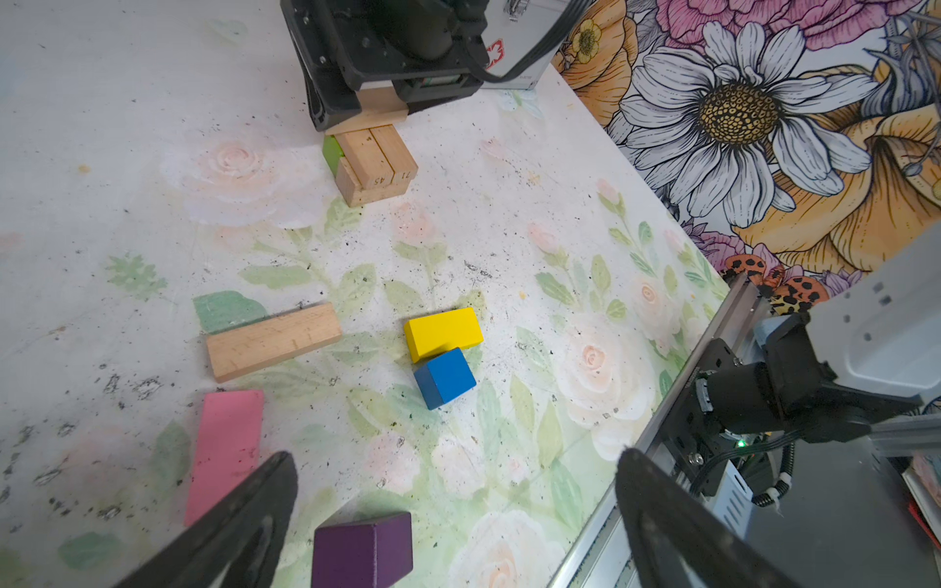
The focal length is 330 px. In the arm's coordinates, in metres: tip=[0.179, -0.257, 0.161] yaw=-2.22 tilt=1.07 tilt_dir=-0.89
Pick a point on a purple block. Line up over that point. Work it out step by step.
Purple block: pixel (363, 550)
Where the gripper would land: (361, 489)
Gap right in the picture ≈ 0.000 m
Gap up in the picture ≈ -0.026 m
Picture right, in the arm's axes = (cos(yaw), sin(yaw)) = (cos(-2.22), sin(-2.22)) = (-0.605, -0.797)
Picture up, in the arm's axes = (-sin(yaw), cos(yaw)) = (0.797, -0.605)
Move = gap right · picture right + gap up · picture up = 0.000 · (-0.605, -0.797) + (-0.026) · (0.797, -0.605) = (-0.021, 0.016) m
Goal = tip + move = (0.179, -0.257) + (-0.021, 0.016) = (0.158, -0.241) m
Length of the move = √((-0.021)² + 0.016²) = 0.026 m
Lined up to begin with (within 0.02 m)? 0.026 ≥ 0.02, so no
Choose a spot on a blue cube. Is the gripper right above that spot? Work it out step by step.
Blue cube: pixel (445, 376)
Where the gripper would land: (361, 489)
Gap right in the picture ≈ 0.043 m
Gap up in the picture ≈ 0.064 m
Picture right, in the arm's axes = (cos(yaw), sin(yaw)) = (cos(-2.22), sin(-2.22)) = (-0.605, -0.797)
Picture up, in the arm's axes = (-sin(yaw), cos(yaw)) = (0.797, -0.605)
Move = gap right · picture right + gap up · picture up = 0.043 · (-0.605, -0.797) + 0.064 · (0.797, -0.605) = (0.025, -0.073) m
Goal = tip + move = (0.179, -0.257) + (0.025, -0.073) = (0.204, -0.330) m
Length of the move = √(0.025² + (-0.073)²) = 0.077 m
Lined up (within 0.02 m)? 0.077 ≥ 0.02, so no
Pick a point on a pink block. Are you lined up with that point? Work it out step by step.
Pink block: pixel (224, 453)
Where the gripper would land: (361, 489)
Gap right in the picture ≈ -0.077 m
Gap up in the picture ≈ 0.016 m
Picture right, in the arm's axes = (cos(yaw), sin(yaw)) = (cos(-2.22), sin(-2.22)) = (-0.605, -0.797)
Picture up, in the arm's axes = (-sin(yaw), cos(yaw)) = (0.797, -0.605)
Move = gap right · picture right + gap up · picture up = -0.077 · (-0.605, -0.797) + 0.016 · (0.797, -0.605) = (0.059, 0.052) m
Goal = tip + move = (0.179, -0.257) + (0.059, 0.052) = (0.238, -0.205) m
Length of the move = √(0.059² + 0.052²) = 0.079 m
Lined up (within 0.02 m)? 0.079 ≥ 0.02, so no
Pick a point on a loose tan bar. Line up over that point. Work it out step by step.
Loose tan bar: pixel (272, 341)
Where the gripper would land: (361, 489)
Gap right in the picture ≈ -0.070 m
Gap up in the picture ≈ 0.076 m
Picture right, in the arm's axes = (cos(yaw), sin(yaw)) = (cos(-2.22), sin(-2.22)) = (-0.605, -0.797)
Picture up, in the arm's axes = (-sin(yaw), cos(yaw)) = (0.797, -0.605)
Move = gap right · picture right + gap up · picture up = -0.070 · (-0.605, -0.797) + 0.076 · (0.797, -0.605) = (0.103, 0.010) m
Goal = tip + move = (0.179, -0.257) + (0.103, 0.010) = (0.282, -0.247) m
Length of the move = √(0.103² + 0.010²) = 0.103 m
Lined up to begin with (within 0.02 m)? 0.103 ≥ 0.02, so no
